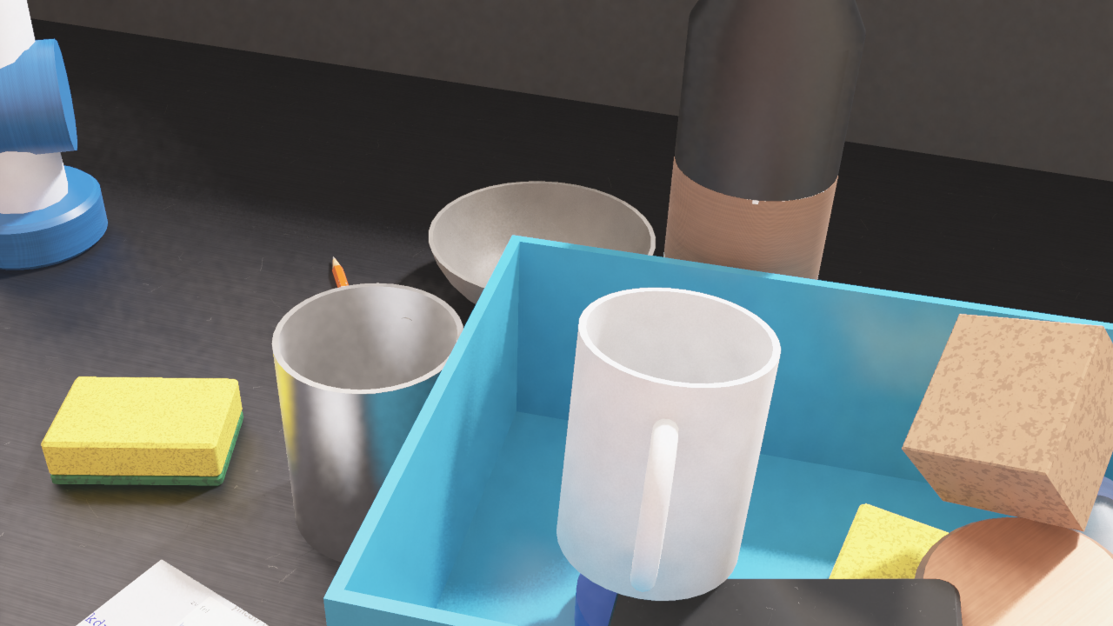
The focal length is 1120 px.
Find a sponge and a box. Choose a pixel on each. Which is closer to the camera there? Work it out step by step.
Sponge: pixel (144, 431), depth ~ 59.7 cm
Box: pixel (1018, 418), depth ~ 45.1 cm
Depths: 45.1 < 59.7
Answer: box
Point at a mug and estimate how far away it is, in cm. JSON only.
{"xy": [354, 423], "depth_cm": 51.1}
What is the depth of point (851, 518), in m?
0.599
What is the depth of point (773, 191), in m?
0.567
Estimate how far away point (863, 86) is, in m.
0.961
